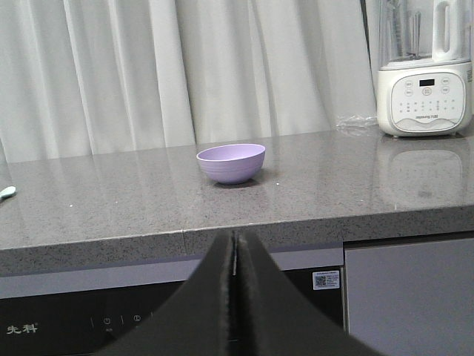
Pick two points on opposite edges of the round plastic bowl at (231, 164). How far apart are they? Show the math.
Real size ≈ 11.6 cm
Edge pixels: (201, 167), (263, 161)
Size in the image = sqrt((263 - 201)^2 + (167 - 161)^2) = 62 px
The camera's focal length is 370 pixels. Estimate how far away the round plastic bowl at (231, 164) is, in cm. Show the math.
Distance from the camera = focal length * real size / size in the image = 370 * 11.6 / 62 = 69.2 cm
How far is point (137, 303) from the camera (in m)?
0.57
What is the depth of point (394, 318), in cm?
57.1
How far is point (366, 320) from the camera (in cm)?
57.3
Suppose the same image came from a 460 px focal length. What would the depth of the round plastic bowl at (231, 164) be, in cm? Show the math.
Distance from the camera = focal length * real size / size in the image = 460 * 11.6 / 62 = 86.1 cm
